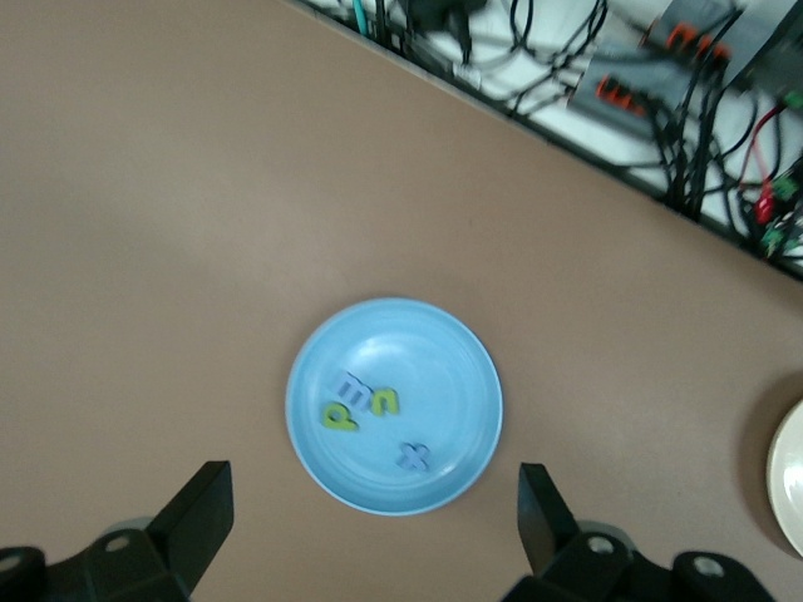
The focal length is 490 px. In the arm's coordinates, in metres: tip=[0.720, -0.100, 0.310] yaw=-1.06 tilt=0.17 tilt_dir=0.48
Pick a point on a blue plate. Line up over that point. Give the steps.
Blue plate: pixel (394, 391)
Going straight down, the gripper lands at: (394, 396)
Gap right in the picture ≈ 0.000 m
Gap up in the picture ≈ 0.004 m
Picture right, in the arm's axes = (cos(yaw), sin(yaw)) = (cos(-1.06), sin(-1.06)) = (0.489, -0.872)
Picture up, in the arm's axes = (-sin(yaw), cos(yaw)) = (0.872, 0.489)
Move = gap right × picture right + gap up × picture up = 0.000 × (0.489, -0.872) + 0.004 × (0.872, 0.489) = (0.003, 0.002) m
Goal = tip + move = (0.720, -0.100) + (0.003, 0.002) = (0.723, -0.098) m
Distance to move = √(0.003² + 0.002²) = 0.004 m
Lined up to begin with (within 0.02 m)? 0.004 < 0.02, so yes
